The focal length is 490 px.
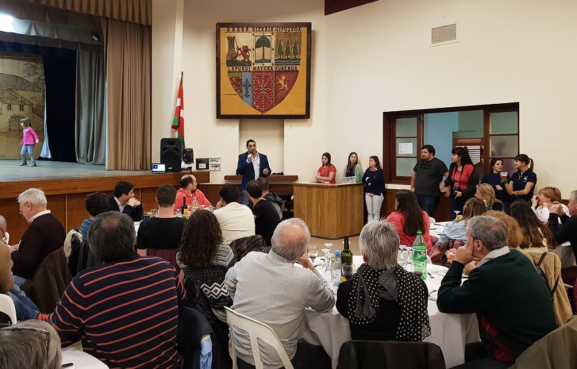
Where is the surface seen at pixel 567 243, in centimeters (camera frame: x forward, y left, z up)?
(432, -248, -53)

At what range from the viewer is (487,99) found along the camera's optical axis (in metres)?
7.51

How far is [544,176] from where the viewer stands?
6.91 meters

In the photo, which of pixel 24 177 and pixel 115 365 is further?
pixel 24 177

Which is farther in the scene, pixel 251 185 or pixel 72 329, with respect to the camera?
pixel 251 185

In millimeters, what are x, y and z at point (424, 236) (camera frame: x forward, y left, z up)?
(4172, -1171, -447)

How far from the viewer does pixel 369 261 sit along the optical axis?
97.0 inches

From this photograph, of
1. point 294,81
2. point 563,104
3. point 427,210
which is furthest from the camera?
point 294,81

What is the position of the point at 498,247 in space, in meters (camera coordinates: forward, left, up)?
(2.54, -1.10, -0.33)

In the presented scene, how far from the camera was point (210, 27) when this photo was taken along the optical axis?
9.91 meters

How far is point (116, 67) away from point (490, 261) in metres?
8.89

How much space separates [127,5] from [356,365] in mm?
9093

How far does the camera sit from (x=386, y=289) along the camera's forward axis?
233 centimetres

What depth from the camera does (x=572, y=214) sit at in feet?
14.4

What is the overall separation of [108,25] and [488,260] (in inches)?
354

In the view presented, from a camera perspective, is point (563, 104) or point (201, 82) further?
point (201, 82)

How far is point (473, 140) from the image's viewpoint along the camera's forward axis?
790cm

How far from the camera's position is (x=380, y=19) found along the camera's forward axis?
8852mm

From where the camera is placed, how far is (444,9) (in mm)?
7945

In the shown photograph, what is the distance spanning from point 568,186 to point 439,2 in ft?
11.7

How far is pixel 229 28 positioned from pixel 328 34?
197 centimetres

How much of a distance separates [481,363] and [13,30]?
974cm

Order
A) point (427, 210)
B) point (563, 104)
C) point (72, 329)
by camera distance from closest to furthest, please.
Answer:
point (72, 329)
point (563, 104)
point (427, 210)
